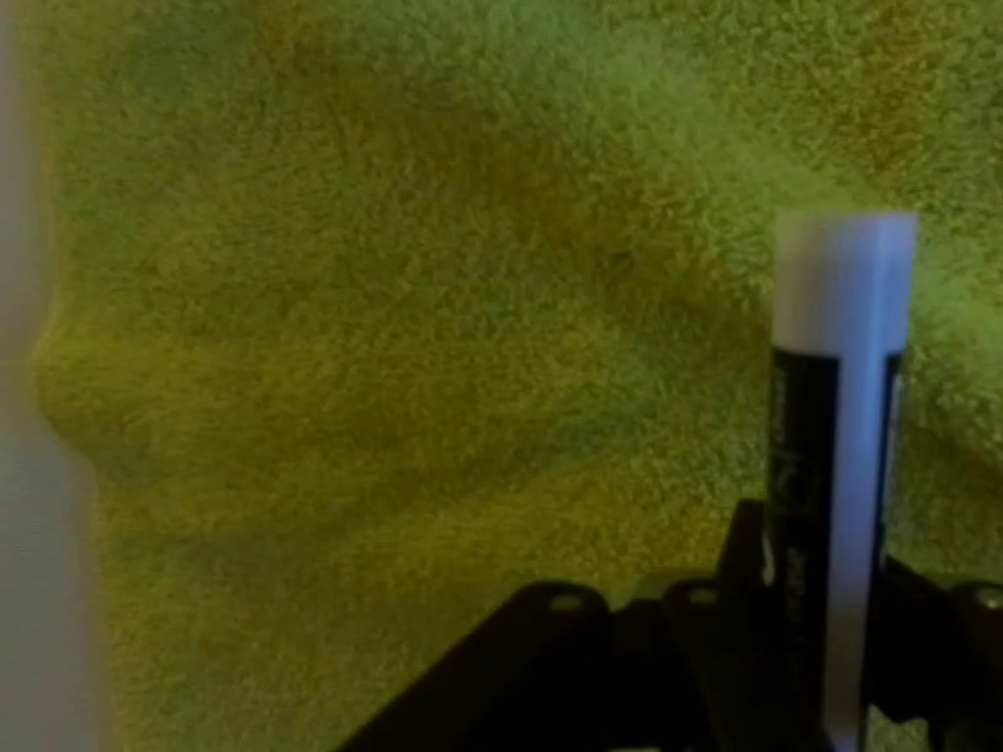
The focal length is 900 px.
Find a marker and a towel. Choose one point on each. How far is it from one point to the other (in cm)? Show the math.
Marker: pixel (843, 252), depth ≈ 11.5 cm
Towel: pixel (422, 194), depth ≈ 19.9 cm
Difference in the image plane ≈ 7.7 cm
Depth difference = 19.9 − 11.5 = 8.4 cm
Straight-line distance = √(difference in the image plane² + depth difference²) = √(7.7² + 8.4²) = 11.4 cm
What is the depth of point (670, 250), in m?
0.181
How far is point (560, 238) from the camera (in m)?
0.191
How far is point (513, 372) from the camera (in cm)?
19.9
